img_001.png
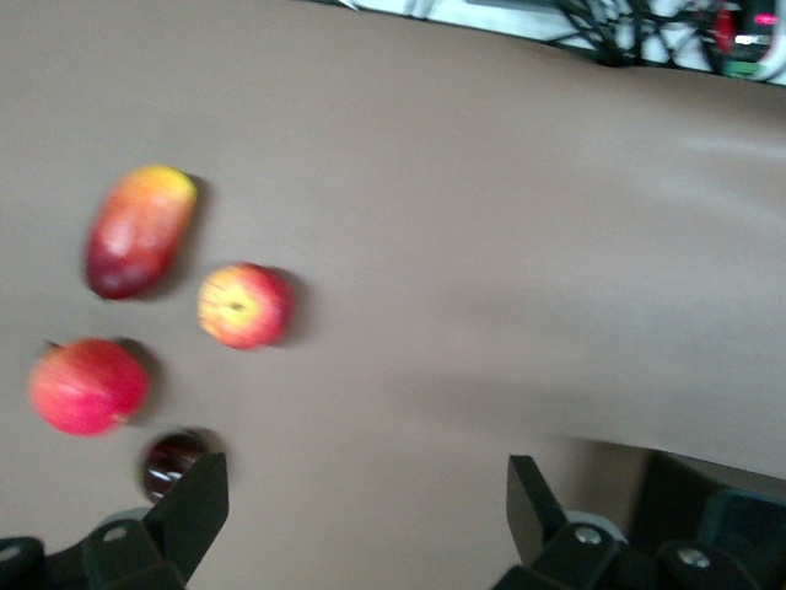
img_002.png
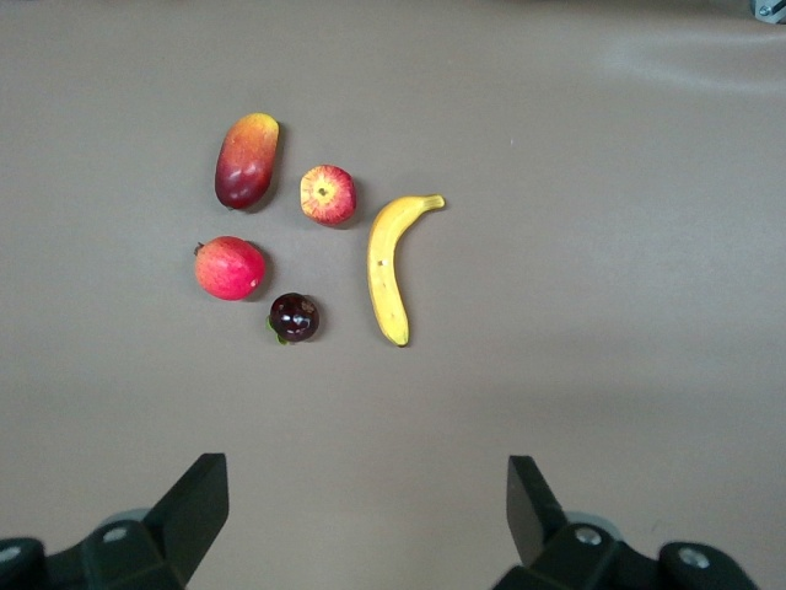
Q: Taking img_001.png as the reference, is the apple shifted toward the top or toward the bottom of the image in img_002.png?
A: toward the top
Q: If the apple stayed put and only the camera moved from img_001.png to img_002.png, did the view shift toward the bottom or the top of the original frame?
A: the bottom
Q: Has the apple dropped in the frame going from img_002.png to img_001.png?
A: yes
